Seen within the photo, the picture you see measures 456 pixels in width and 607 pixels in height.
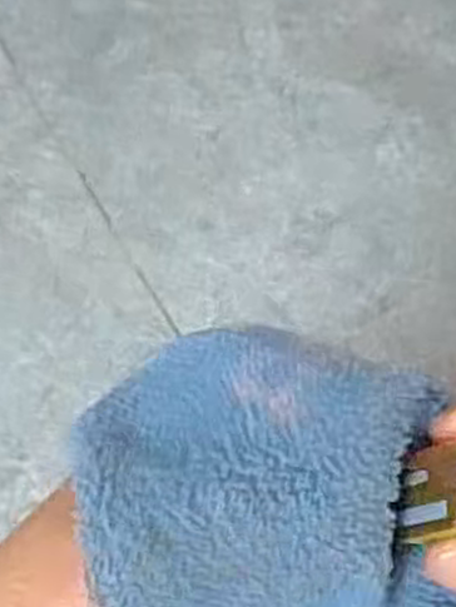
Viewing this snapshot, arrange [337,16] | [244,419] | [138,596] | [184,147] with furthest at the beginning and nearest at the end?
[337,16] → [184,147] → [244,419] → [138,596]

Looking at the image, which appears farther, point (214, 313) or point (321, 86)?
point (321, 86)

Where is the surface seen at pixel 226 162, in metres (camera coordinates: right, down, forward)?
(-0.001, -0.145, 1.045)

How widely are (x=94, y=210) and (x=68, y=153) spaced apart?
0.269ft

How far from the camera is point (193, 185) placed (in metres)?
1.025

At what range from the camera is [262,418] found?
21.9 cm

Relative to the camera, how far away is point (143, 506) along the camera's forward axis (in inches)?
7.89

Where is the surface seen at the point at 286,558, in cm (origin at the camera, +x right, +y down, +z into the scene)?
(1.2, 5.1, 19.3)

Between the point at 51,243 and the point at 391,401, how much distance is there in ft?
2.618

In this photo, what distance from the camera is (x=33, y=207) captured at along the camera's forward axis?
1.005 m

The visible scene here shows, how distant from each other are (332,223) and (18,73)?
38.6 centimetres

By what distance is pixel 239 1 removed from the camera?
47.11 inches

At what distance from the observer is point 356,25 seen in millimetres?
1178

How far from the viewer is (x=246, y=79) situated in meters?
1.114

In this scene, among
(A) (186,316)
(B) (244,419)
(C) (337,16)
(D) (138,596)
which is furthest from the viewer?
(C) (337,16)

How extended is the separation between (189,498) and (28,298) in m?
0.762

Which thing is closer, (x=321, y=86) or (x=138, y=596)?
(x=138, y=596)

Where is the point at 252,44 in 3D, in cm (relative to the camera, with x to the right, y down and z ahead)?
(2.9, -29.0, 115.3)

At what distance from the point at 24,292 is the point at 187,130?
258 millimetres

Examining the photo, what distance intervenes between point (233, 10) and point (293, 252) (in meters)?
0.366

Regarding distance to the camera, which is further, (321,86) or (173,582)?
(321,86)

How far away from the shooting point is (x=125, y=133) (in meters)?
1.064

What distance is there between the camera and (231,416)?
0.728ft
